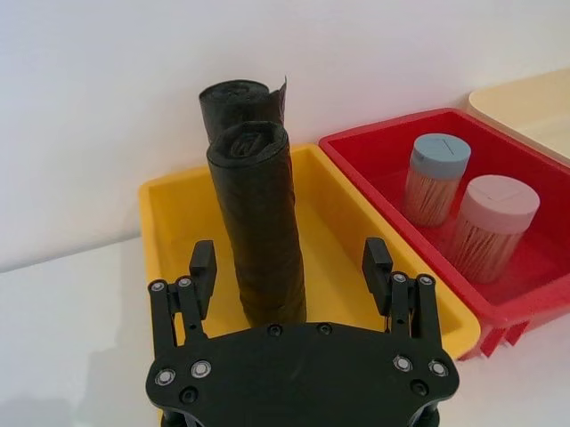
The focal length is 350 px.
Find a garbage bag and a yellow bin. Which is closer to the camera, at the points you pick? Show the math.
Garbage bag: at (258, 222), depth ~ 21.5 cm
Yellow bin: at (160, 191), depth ~ 35.1 cm
Comparison: 21.5 < 35.1
Closer: garbage bag
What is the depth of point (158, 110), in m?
0.323
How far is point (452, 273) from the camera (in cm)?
24.1
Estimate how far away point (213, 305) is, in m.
0.317
